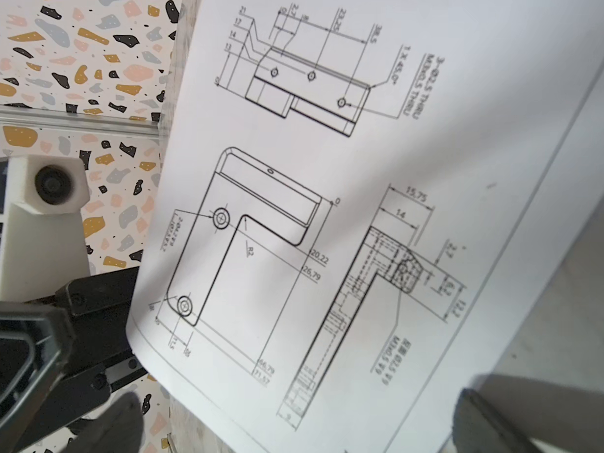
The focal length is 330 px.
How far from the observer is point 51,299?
191 millimetres

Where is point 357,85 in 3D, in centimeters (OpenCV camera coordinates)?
(1.9, -4.5, 11.2)

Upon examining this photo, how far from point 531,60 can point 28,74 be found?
35.16 inches

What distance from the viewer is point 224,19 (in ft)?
0.465

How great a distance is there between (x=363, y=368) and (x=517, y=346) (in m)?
0.052

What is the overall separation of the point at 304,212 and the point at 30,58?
0.786 meters

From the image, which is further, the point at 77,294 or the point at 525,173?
the point at 77,294

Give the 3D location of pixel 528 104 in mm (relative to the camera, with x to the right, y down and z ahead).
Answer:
(53, -27, 76)

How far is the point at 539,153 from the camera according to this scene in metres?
0.075

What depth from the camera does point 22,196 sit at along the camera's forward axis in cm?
18.0

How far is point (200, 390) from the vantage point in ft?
0.527

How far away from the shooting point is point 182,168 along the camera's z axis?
0.161 metres

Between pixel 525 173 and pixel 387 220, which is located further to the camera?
pixel 387 220

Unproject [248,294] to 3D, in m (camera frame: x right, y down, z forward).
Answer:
(-0.023, 0.028, 0.144)

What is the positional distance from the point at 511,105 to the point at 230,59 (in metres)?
0.110

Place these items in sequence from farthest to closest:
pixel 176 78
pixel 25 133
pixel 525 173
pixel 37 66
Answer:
pixel 25 133 → pixel 37 66 → pixel 176 78 → pixel 525 173

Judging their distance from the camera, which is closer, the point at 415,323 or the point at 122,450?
the point at 122,450

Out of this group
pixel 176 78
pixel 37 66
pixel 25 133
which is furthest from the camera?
pixel 25 133

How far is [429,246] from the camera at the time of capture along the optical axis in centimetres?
10.1

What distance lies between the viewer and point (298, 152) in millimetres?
126

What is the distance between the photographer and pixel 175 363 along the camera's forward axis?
0.170m

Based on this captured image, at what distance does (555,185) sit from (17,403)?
179 millimetres
